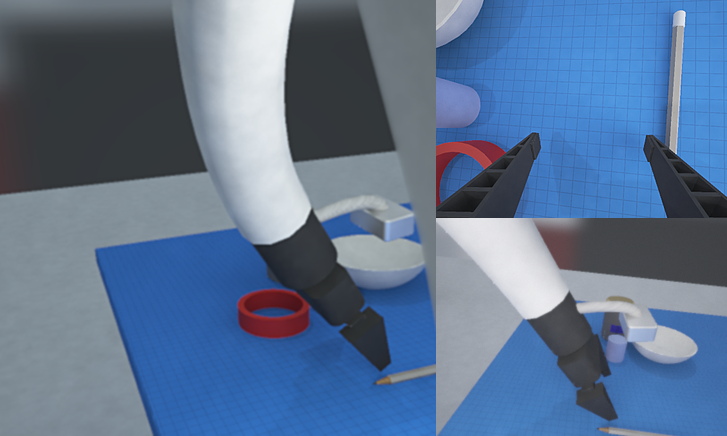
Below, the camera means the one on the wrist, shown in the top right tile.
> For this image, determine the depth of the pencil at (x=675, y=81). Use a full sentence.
As far as I can tell, the pencil at (x=675, y=81) is 13.2 cm from the camera.
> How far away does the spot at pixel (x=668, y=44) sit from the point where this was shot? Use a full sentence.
In camera coordinates, the spot at pixel (x=668, y=44) has a depth of 14.5 cm.
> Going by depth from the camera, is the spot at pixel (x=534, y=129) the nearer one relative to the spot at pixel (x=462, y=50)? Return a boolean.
true
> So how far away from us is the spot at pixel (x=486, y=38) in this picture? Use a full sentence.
Measured from the camera, the spot at pixel (x=486, y=38) is 18.1 cm away.
